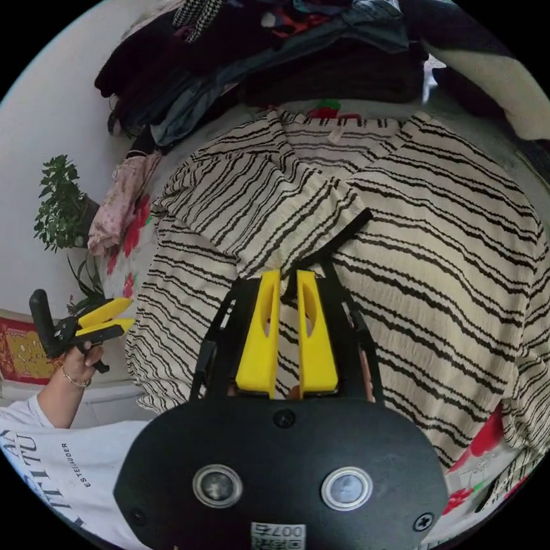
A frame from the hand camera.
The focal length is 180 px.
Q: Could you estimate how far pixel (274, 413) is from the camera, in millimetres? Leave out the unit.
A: 45
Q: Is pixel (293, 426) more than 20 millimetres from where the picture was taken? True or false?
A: true
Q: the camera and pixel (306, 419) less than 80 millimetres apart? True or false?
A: true
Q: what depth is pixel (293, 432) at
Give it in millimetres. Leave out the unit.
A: 40
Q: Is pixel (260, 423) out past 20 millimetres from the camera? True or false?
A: true
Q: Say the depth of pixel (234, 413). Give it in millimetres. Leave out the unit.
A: 45
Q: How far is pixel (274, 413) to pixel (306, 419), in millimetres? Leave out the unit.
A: 10
